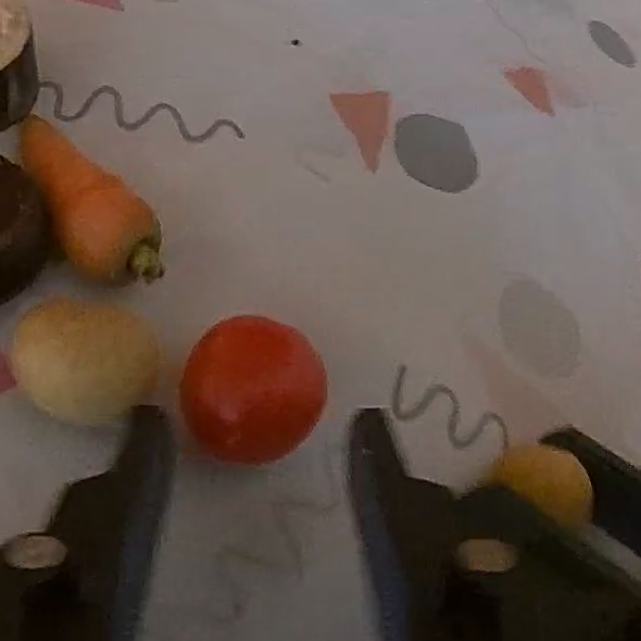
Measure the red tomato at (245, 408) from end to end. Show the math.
Actual span ≈ 2.9 cm
Endpoints: (225, 460), (279, 322)
Span in the image = √((279 − 225)² + (460 − 322)²) = 148 px
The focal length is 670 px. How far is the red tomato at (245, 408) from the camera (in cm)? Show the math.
Depth = focal length × actual span / span in the image = 670 × 2.9 / 148 = 13.1 cm
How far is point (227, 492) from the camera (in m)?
0.129
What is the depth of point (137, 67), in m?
0.183
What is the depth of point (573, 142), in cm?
22.9
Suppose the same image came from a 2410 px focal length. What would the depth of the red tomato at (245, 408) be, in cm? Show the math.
Depth = focal length × actual span / span in the image = 2410 × 2.9 / 148 = 47.2 cm
